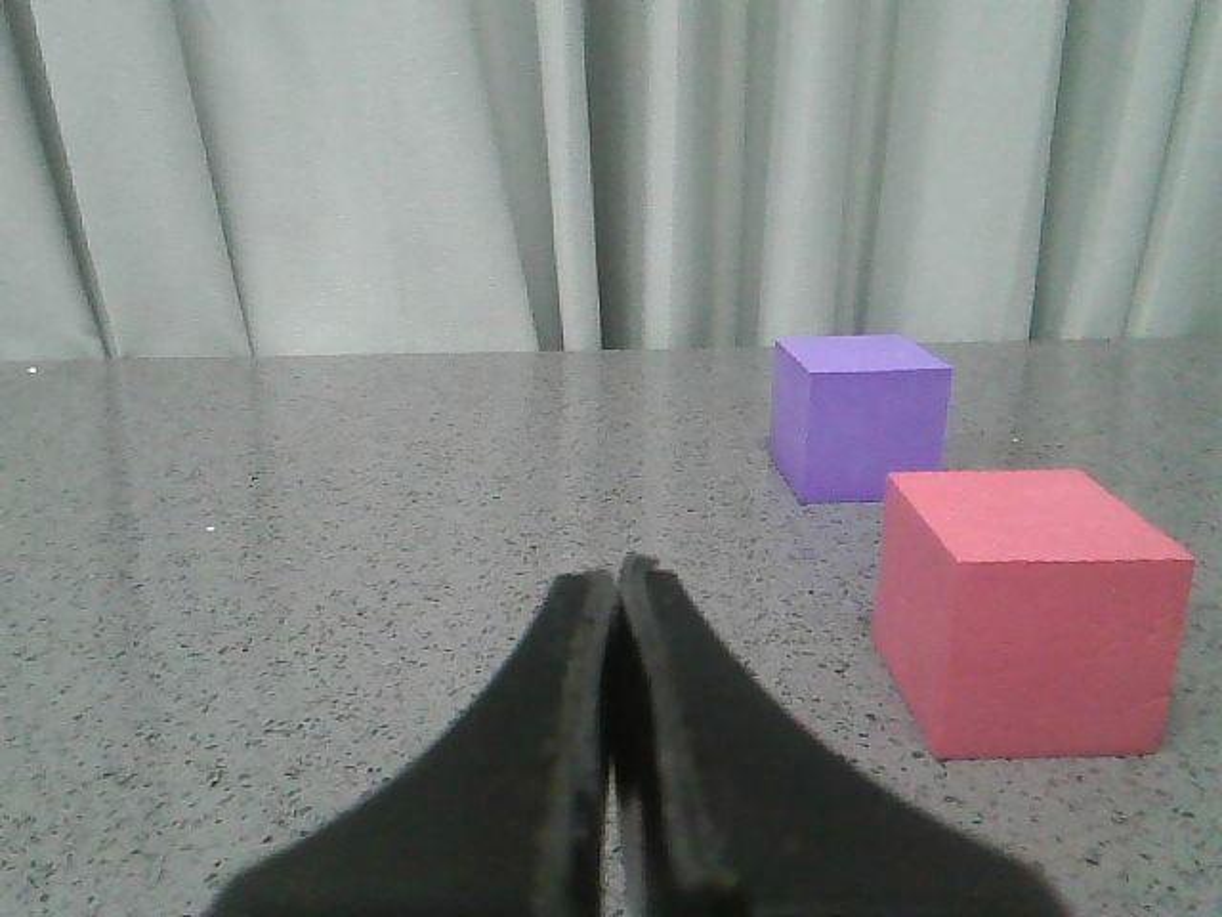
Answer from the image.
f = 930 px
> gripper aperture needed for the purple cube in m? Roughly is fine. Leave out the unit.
0.08
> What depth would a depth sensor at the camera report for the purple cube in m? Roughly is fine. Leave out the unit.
0.39
